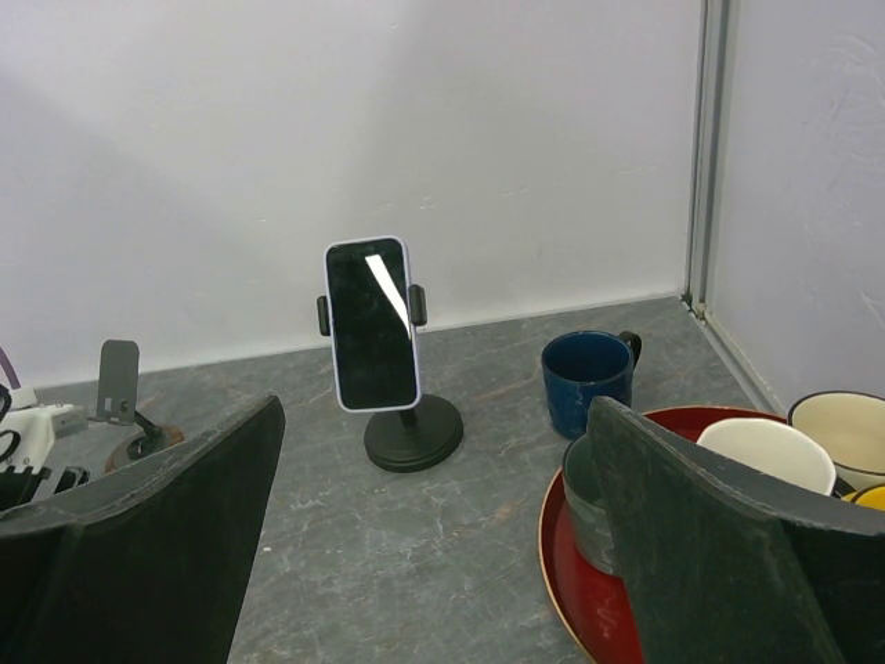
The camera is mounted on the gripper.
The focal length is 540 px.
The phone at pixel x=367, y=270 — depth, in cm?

46.2 cm.

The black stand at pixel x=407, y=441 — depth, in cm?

58.2 cm.

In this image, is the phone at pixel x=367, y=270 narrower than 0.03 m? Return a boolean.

false

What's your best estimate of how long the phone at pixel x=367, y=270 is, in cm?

I'd put the phone at pixel x=367, y=270 at 14.6 cm.

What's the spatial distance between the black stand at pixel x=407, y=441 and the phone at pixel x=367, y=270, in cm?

Looks like 21.0 cm.

